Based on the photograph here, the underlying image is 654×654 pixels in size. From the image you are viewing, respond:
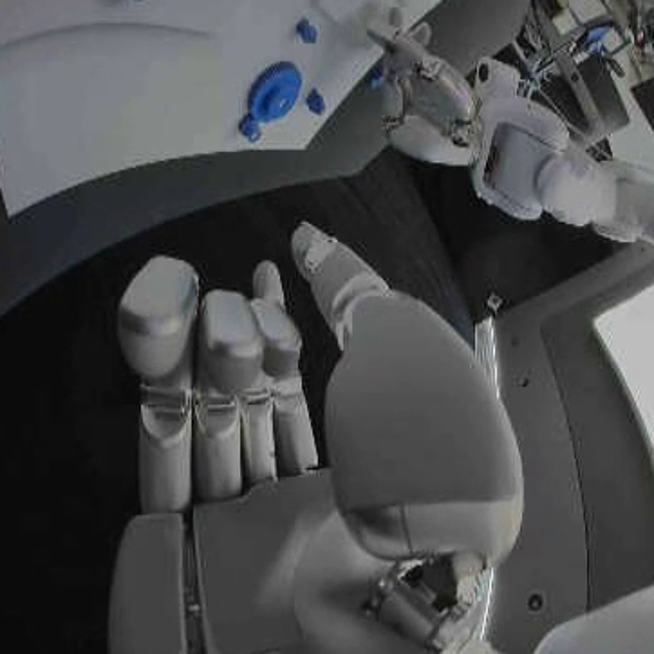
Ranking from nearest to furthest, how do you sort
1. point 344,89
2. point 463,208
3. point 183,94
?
point 183,94 → point 344,89 → point 463,208

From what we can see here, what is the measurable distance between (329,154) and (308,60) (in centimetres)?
28.9

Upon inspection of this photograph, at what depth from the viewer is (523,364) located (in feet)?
5.899

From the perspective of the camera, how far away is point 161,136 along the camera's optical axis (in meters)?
0.153

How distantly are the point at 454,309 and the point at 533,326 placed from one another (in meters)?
0.875

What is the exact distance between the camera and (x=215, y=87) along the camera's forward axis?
0.503ft

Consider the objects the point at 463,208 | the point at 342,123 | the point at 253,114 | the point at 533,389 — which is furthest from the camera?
the point at 463,208

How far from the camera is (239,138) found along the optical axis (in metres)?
0.234

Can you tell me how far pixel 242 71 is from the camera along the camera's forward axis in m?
0.157

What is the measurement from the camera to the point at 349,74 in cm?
25.2

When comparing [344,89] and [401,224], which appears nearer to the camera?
[344,89]

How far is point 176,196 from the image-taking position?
0.241m

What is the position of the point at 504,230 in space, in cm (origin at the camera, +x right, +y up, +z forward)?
(184.4, 80.3, 205.4)

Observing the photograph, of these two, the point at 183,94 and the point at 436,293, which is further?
the point at 436,293

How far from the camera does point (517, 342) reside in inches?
79.13

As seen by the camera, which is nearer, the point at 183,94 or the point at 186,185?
the point at 183,94

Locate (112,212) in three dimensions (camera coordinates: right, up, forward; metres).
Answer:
(-0.212, 0.093, 0.173)

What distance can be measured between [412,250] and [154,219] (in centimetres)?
189.3

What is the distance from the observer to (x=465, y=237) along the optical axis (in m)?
2.323

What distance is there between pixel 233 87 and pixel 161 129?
7.0cm

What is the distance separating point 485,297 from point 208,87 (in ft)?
10.020

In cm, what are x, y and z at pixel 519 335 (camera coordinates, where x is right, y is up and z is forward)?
(197.2, -5.8, 203.7)

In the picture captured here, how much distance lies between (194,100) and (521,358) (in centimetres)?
260.1
